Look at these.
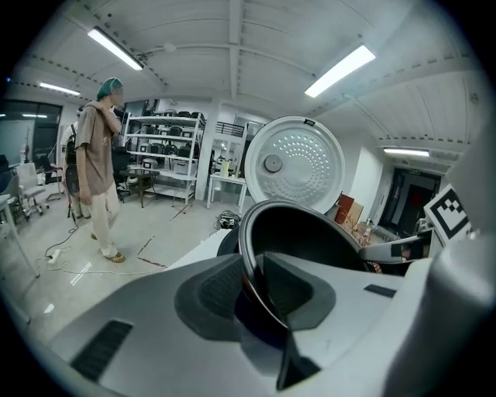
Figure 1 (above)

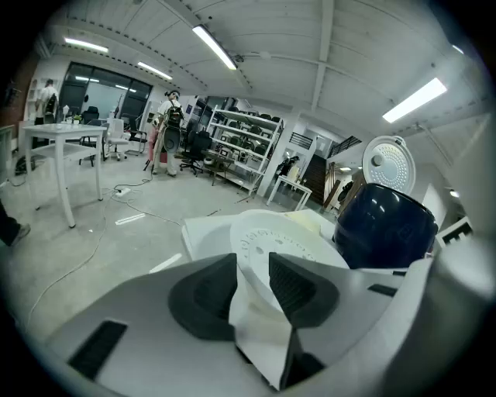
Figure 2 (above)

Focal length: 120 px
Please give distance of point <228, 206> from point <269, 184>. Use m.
roughly 1.60 meters
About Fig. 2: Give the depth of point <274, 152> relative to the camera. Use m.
roughly 2.96 meters
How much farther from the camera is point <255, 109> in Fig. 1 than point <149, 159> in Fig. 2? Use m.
0.69 meters
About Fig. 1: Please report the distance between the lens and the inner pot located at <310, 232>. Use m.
roughly 0.18 meters
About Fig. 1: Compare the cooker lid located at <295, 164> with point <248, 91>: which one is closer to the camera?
the cooker lid located at <295, 164>
